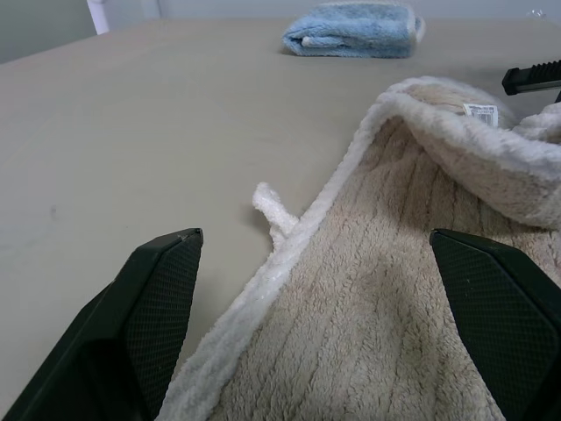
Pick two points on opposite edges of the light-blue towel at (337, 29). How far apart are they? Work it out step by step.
Physical size ≈ 17.1 cm
Edge pixels: (287, 29), (424, 29)
Size in the image = 424 - 287 = 137 px
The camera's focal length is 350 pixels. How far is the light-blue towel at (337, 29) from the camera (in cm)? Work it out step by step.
Distance = focal length · physical size / size in the image = 350 · 17.1 / 137 = 43.7 cm
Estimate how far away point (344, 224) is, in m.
0.165
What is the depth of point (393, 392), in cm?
10.5
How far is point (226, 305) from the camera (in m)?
0.137
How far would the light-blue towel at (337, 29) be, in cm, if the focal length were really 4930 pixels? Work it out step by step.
Distance = focal length · physical size / size in the image = 4930 · 17.1 / 137 = 615.4 cm
